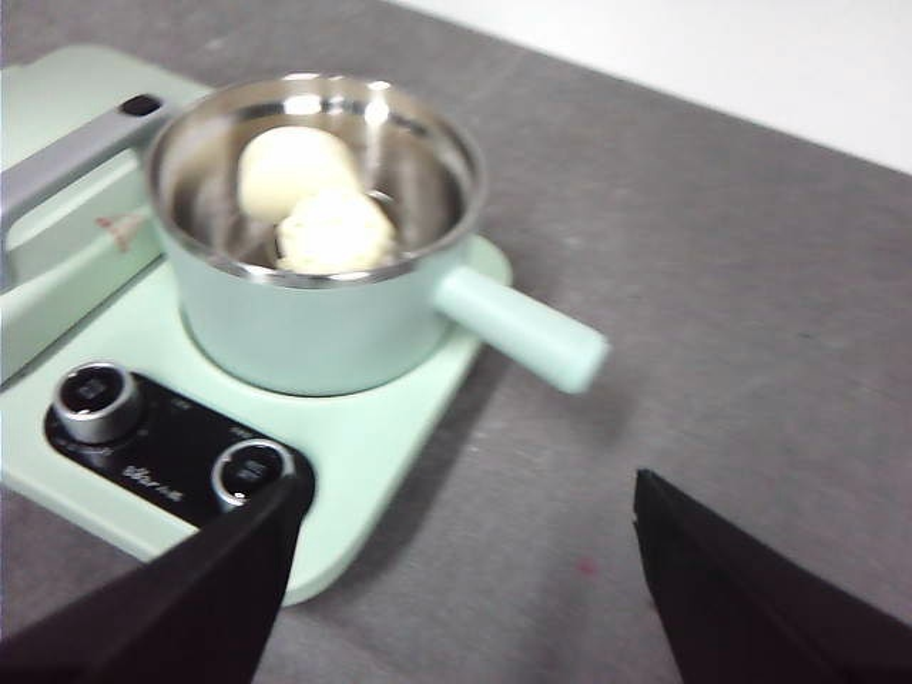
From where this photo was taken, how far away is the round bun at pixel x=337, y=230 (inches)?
Somewhere near 12.3 inches.

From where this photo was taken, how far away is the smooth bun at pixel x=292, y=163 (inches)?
Somewhere near 13.1 inches.

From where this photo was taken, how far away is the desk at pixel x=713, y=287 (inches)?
Somewhere near 20.0 inches.

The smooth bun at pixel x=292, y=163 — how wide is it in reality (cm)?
The smooth bun at pixel x=292, y=163: about 4.2 centimetres.

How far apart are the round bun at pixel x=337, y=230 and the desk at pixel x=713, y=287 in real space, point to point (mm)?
Around 323 millimetres, point to point.

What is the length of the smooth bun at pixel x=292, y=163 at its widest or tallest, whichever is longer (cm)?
close to 6.1 centimetres

